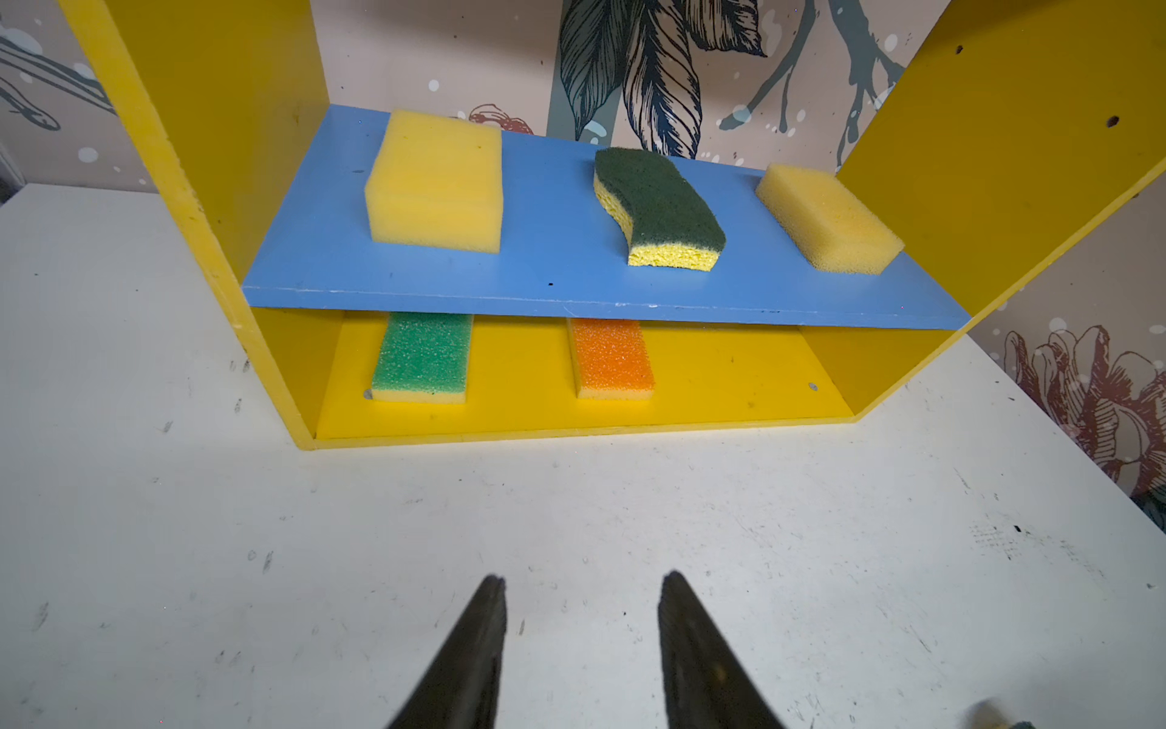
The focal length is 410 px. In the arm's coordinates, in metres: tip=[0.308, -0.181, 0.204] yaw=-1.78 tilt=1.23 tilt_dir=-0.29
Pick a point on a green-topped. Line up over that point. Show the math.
Green-topped: at (422, 357)
Where the gripper would land: (502, 697)
Gap right in the picture ≈ -0.088 m
Gap up in the picture ≈ 0.196 m
Picture right, in the arm's axes = (cos(yaw), sin(yaw)) = (cos(-1.78), sin(-1.78)) = (-0.208, -0.978)
Picture up, in the arm's axes = (-sin(yaw), cos(yaw)) = (0.978, -0.208)
Move = gap right * picture right + gap up * picture up = -0.088 * (-0.208, -0.978) + 0.196 * (0.978, -0.208) = (0.210, 0.045) m
New position = tip + move = (0.308, -0.181) + (0.210, 0.045) = (0.518, -0.136) m
Distance to move = sqrt(0.210^2 + 0.045^2) = 0.215 m
Lined up already (within 0.02 m)? 0.215 >= 0.02, so no
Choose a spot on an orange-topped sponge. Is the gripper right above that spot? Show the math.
Orange-topped sponge: at (612, 357)
Where the gripper would land: (502, 697)
Gap right in the picture ≈ 0.070 m
Gap up in the picture ≈ 0.225 m
Picture right, in the arm's axes = (cos(yaw), sin(yaw)) = (cos(-1.78), sin(-1.78)) = (-0.208, -0.978)
Picture up, in the arm's axes = (-sin(yaw), cos(yaw)) = (0.978, -0.208)
Move = gap right * picture right + gap up * picture up = 0.070 * (-0.208, -0.978) + 0.225 * (0.978, -0.208) = (0.205, -0.115) m
New position = tip + move = (0.308, -0.181) + (0.205, -0.115) = (0.513, -0.296) m
Distance to move = sqrt(0.205^2 + (-0.115)^2) = 0.235 m
Lined up (within 0.02 m)? 0.235 >= 0.02, so no
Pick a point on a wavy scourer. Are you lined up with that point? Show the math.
Wavy scourer: at (656, 208)
Where the gripper would land: (502, 697)
Gap right in the picture ≈ 0.059 m
Gap up in the picture ≈ 0.221 m
Picture right, in the arm's axes = (cos(yaw), sin(yaw)) = (cos(-1.78), sin(-1.78)) = (-0.208, -0.978)
Picture up, in the arm's axes = (-sin(yaw), cos(yaw)) = (0.978, -0.208)
Move = gap right * picture right + gap up * picture up = 0.059 * (-0.208, -0.978) + 0.221 * (0.978, -0.208) = (0.204, -0.104) m
New position = tip + move = (0.308, -0.181) + (0.204, -0.104) = (0.512, -0.285) m
Distance to move = sqrt(0.204^2 + (-0.104)^2) = 0.229 m
Lined up (within 0.02 m)? 0.229 >= 0.02, so no
